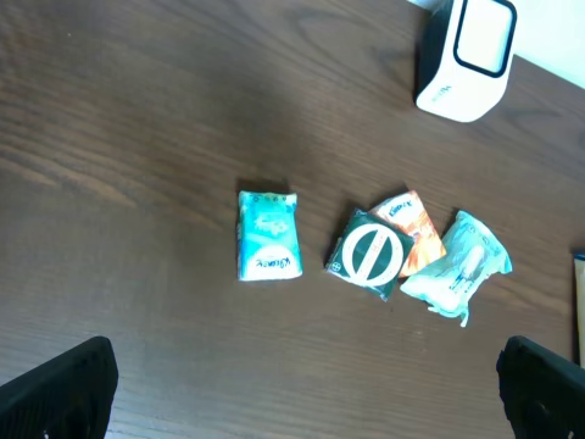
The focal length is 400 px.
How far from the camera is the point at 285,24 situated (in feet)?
1.398

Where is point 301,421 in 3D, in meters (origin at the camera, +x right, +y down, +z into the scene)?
(0.008, 0.174, 0.340)

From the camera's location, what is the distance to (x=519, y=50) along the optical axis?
1.753 feet

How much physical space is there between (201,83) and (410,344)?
12.82 inches

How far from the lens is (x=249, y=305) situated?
34.8cm

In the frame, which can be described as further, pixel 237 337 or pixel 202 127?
pixel 202 127

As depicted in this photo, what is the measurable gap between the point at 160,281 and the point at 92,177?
0.102 meters

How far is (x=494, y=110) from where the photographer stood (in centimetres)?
50.1

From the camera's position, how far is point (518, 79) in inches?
20.88

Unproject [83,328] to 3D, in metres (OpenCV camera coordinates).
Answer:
(-0.159, 0.083, 0.305)

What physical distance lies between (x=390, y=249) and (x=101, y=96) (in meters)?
0.288

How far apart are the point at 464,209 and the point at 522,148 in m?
0.139

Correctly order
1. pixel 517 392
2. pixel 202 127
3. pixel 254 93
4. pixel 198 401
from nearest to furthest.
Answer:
pixel 517 392 < pixel 198 401 < pixel 202 127 < pixel 254 93

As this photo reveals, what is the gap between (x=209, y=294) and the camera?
1.114 feet

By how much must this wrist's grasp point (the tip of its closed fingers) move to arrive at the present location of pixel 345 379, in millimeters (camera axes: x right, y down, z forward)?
(47, 113, 265)

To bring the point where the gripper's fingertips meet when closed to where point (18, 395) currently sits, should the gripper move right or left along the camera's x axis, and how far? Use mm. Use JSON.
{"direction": "left", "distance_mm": 49}

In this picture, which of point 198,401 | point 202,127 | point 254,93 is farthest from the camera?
point 254,93

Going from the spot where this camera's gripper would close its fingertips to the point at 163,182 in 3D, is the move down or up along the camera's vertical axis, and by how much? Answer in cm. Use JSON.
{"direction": "up", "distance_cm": 6.6}

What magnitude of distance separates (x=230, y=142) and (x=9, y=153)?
177mm

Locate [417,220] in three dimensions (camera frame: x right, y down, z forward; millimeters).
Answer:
(123, 1, 387)

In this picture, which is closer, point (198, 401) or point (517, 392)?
point (517, 392)

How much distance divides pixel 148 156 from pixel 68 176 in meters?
0.064

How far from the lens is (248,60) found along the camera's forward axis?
40.2 cm

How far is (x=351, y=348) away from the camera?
37.0cm

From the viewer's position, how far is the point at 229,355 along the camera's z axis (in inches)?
13.14

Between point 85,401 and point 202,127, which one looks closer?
point 85,401

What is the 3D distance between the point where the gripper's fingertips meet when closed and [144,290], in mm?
261
